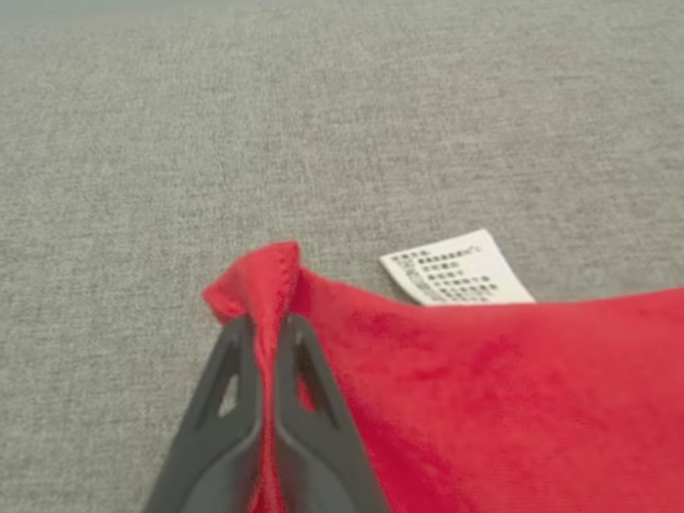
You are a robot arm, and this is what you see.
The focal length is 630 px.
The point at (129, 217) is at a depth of 15.5 cm.
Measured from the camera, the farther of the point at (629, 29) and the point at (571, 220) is the point at (629, 29).
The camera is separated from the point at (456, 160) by 16.9 cm.
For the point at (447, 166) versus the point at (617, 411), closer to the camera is the point at (617, 411).
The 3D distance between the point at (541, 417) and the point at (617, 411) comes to 1.3 cm.
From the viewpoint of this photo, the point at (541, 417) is 11.6 cm away.
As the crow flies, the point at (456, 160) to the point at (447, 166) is 0.3 cm.
